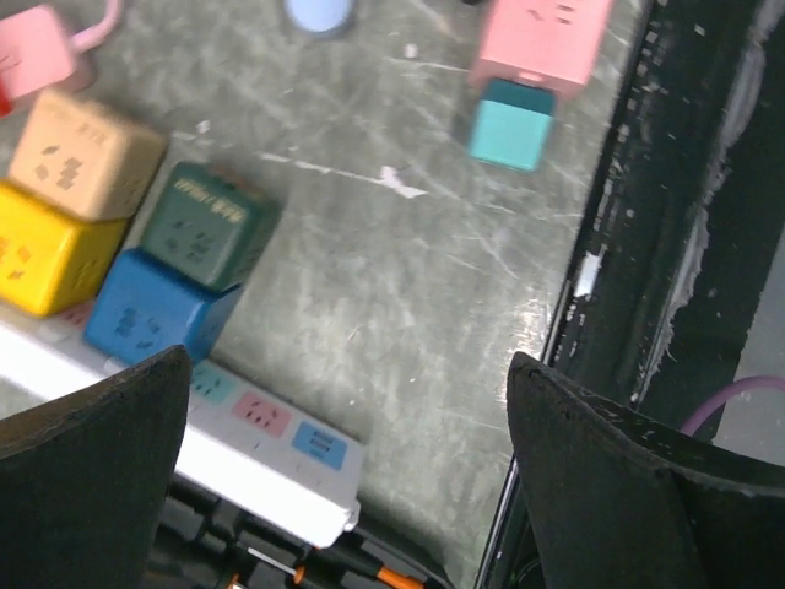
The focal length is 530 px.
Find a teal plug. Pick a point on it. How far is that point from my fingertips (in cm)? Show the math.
Where the fingertips would meet: at (348, 360), depth ~ 14.9 cm
Teal plug: at (514, 111), depth ~ 30.0 cm
Ahead = object depth - fingertip depth = 30.0 - 14.9 = 15.1 cm
Right of the fingertips ~ 8.8 cm
Down from the fingertips ~ -12.3 cm
Straight-line distance = sqrt(ahead**2 + right**2 + down**2) = sqrt(15.1**2 + 8.8**2 + (-12.3)**2) = 21.4 cm
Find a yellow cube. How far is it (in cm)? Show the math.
Location: (33, 254)
Edges: (20, 305), (52, 208)
Span in the image = sqrt((52 - 20)**2 + (305 - 208)**2) = 102 px
Real span ~ 6.0 cm
Depth = focal length * real span / span in the image = 530 * 6.0 / 102 = 31.2 cm
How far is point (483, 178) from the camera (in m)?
0.344
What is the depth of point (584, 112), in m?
0.337
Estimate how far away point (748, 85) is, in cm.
32.7
